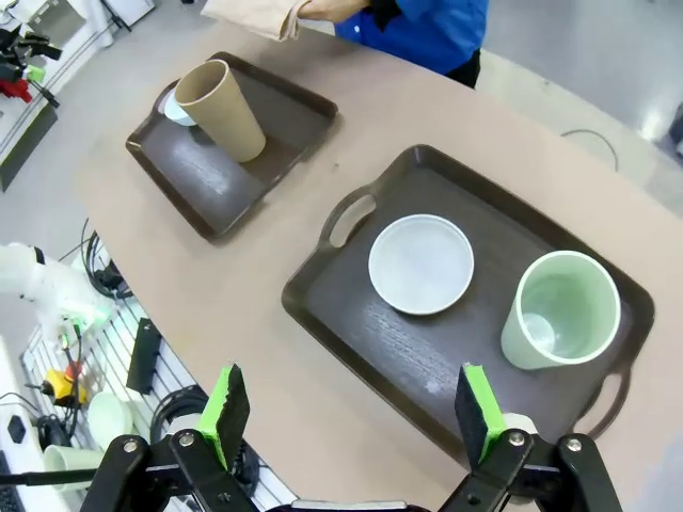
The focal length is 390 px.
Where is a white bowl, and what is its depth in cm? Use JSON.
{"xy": [419, 265], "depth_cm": 44.7}
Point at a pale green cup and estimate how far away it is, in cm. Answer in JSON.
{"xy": [558, 309], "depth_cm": 36.1}
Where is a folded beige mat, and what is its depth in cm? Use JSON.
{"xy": [251, 16], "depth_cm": 51.2}
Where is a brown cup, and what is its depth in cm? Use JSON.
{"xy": [219, 109], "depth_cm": 47.0}
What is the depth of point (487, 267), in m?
0.444
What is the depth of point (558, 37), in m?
1.439
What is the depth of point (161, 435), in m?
0.617
